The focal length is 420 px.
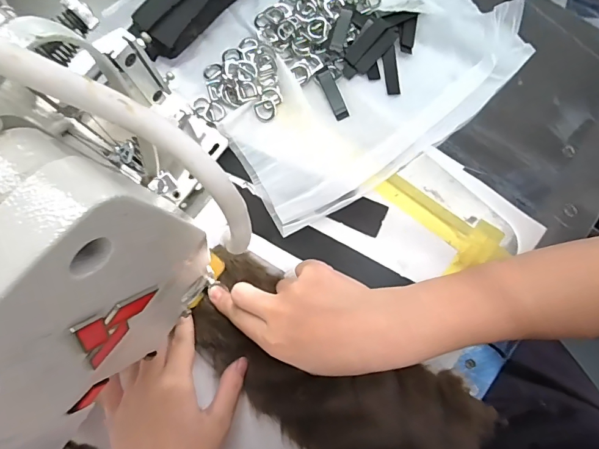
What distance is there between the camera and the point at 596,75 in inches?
15.03

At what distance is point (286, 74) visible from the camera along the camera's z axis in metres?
0.382

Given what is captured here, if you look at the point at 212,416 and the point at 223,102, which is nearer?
the point at 212,416

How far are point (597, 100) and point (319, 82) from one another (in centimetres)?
25.0

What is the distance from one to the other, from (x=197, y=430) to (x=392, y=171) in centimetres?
25.5

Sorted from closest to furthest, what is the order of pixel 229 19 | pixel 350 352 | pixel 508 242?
pixel 350 352
pixel 508 242
pixel 229 19

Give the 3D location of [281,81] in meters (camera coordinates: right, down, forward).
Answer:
(-0.016, -0.131, 0.382)

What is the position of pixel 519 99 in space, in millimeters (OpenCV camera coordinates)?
(200, -114, 381)

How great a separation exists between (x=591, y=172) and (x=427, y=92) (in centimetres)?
16.0

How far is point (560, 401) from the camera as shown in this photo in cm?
45.4

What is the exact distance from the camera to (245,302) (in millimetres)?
315

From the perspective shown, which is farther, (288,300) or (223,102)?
(223,102)

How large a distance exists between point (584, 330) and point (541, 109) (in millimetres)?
203

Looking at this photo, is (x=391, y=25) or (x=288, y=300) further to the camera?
(x=391, y=25)

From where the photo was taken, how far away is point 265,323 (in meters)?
0.304

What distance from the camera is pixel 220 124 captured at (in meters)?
0.376

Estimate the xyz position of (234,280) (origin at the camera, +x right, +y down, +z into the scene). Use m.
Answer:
(-0.053, 0.046, 0.343)

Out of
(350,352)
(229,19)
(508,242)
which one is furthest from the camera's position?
(229,19)

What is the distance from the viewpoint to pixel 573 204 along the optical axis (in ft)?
1.192

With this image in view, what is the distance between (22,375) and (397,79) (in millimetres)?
360

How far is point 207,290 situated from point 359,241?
0.447 ft

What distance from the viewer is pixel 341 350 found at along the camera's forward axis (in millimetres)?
283

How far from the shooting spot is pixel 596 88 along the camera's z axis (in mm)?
376
